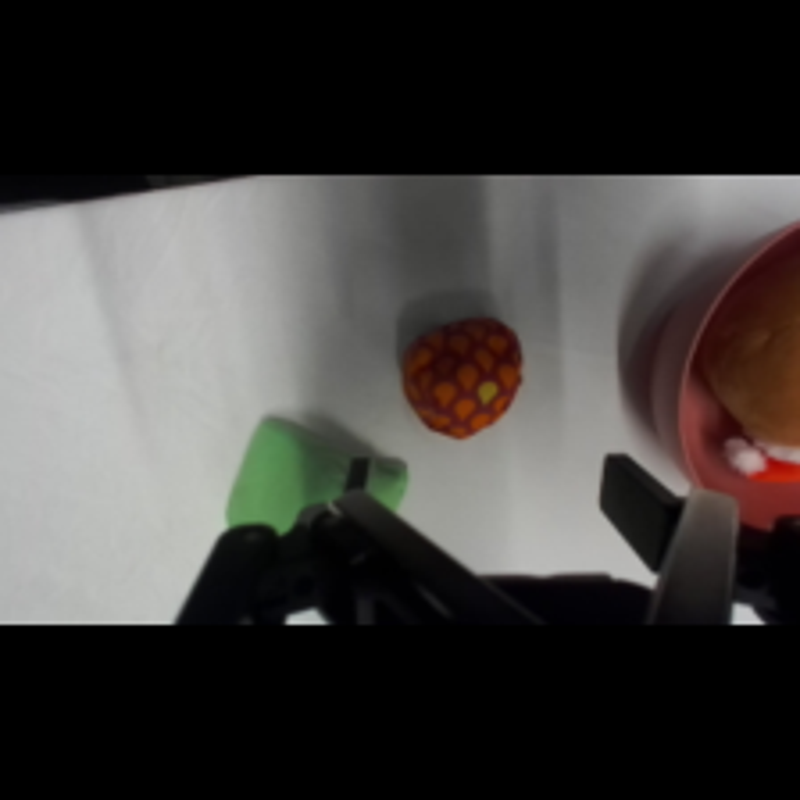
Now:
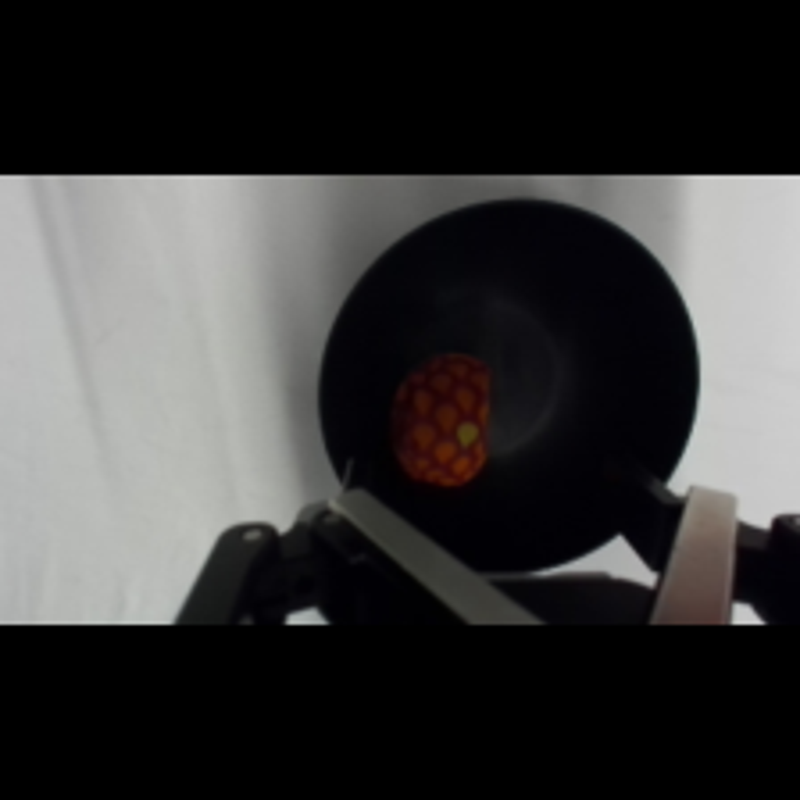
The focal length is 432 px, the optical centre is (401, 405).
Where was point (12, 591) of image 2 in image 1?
out of view
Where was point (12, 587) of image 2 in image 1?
out of view
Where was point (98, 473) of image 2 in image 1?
out of view
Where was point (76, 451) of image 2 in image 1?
out of view
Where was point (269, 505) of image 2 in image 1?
out of view
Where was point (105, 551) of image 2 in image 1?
out of view
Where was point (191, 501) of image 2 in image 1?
out of view
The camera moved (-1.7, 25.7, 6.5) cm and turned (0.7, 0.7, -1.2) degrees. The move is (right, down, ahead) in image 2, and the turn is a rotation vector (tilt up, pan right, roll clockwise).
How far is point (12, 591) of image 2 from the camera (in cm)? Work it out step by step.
Match in image 1: out of view, so can't triangulate
Depth by eye ~ 26.5 cm
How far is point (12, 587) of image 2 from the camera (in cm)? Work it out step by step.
Match in image 1: out of view, so can't triangulate
Depth by eye ~ 26.4 cm
